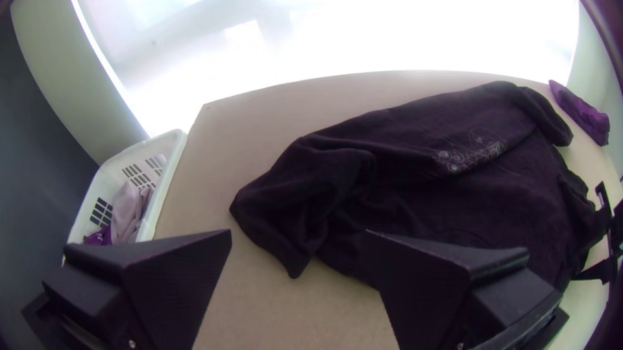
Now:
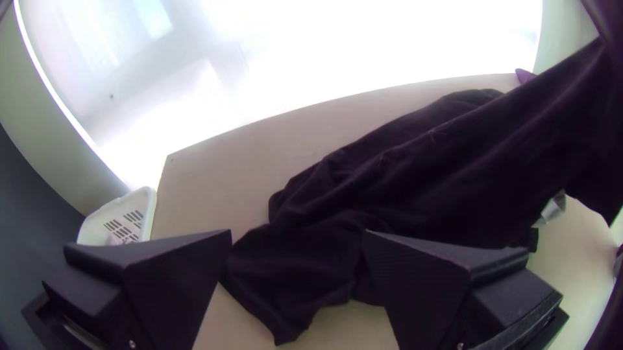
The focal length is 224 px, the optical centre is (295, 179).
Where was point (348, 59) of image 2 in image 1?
[391, 41]
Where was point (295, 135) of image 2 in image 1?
[336, 96]
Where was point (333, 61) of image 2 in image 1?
[377, 41]
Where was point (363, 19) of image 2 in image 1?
[408, 5]
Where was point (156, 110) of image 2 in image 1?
[196, 64]
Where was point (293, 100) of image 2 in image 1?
[333, 72]
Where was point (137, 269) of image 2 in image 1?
on the gripper
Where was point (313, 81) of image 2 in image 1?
[355, 56]
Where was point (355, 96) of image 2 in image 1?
[396, 73]
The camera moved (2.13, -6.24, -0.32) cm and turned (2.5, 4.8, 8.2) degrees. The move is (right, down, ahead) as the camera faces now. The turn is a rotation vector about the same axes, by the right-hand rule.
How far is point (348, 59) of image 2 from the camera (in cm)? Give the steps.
Match in image 1: (391, 41)
Lens distortion: too large to triangulate
Estimated depth ≈ 49.4 cm
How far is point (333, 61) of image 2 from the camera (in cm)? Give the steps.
Match in image 1: (377, 41)
Lens distortion: too large to triangulate
Estimated depth ≈ 49.6 cm
